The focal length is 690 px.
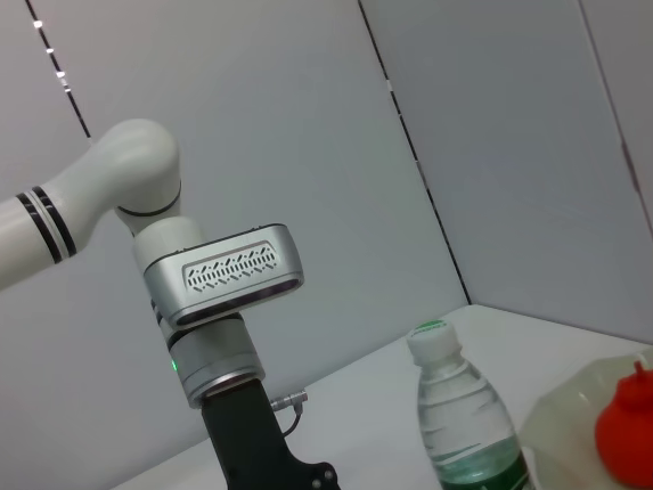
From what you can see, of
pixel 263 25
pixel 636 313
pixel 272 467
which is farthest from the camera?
pixel 263 25

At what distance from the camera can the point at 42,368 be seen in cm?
87.5

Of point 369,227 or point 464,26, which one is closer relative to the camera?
point 464,26

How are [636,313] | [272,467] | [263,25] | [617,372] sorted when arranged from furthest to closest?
[263,25] > [636,313] > [617,372] > [272,467]

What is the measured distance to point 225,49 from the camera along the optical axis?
0.911 meters

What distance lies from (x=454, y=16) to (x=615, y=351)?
40.1 centimetres

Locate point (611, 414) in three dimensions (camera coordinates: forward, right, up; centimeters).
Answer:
(51.2, 21.0, -12.5)

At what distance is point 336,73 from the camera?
0.957 metres

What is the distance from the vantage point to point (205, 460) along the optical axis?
0.852 metres

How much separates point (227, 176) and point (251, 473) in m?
0.544

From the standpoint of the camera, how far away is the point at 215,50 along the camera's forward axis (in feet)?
2.978

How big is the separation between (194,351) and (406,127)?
1.960ft

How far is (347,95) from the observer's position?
963 mm

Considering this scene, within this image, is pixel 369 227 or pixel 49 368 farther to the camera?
pixel 369 227

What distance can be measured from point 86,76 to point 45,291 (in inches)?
10.70

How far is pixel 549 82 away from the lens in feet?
2.214

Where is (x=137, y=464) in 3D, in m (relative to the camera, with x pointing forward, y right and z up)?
(0.917, -0.249, -0.289)

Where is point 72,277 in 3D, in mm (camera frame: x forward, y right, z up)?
(879, -320, -41)

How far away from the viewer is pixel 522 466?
0.453m

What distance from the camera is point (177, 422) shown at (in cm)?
93.0

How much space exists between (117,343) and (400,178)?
0.449m

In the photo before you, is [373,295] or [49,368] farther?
[373,295]

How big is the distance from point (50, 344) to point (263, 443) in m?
0.523
